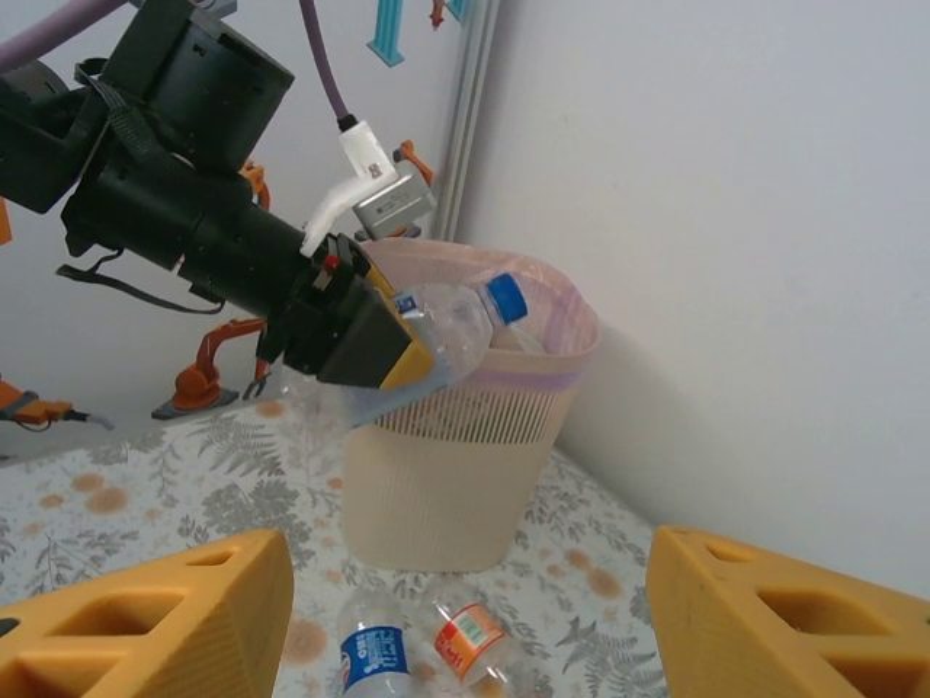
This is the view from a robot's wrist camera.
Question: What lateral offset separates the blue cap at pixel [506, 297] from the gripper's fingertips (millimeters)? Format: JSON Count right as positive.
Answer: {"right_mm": 25}

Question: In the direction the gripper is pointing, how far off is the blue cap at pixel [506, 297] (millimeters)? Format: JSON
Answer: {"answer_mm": 280}

